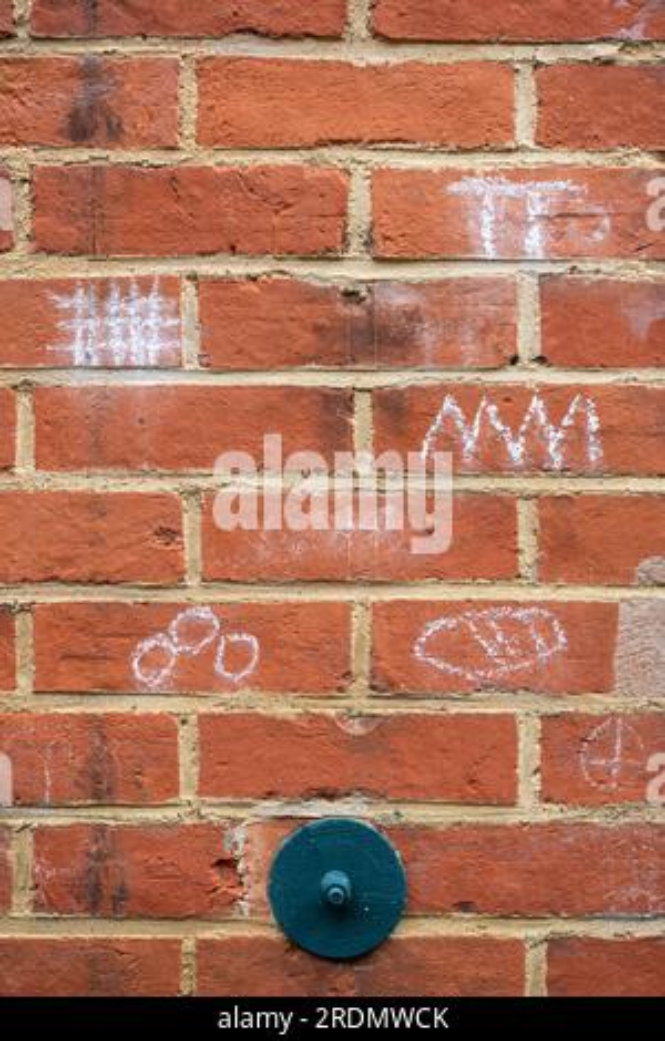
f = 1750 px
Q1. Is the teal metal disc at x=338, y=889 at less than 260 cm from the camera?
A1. Yes.

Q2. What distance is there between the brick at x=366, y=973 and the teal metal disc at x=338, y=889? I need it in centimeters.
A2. Approximately 6.9 cm.

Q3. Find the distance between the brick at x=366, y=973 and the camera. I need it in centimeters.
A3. I'd say 116.8 cm.

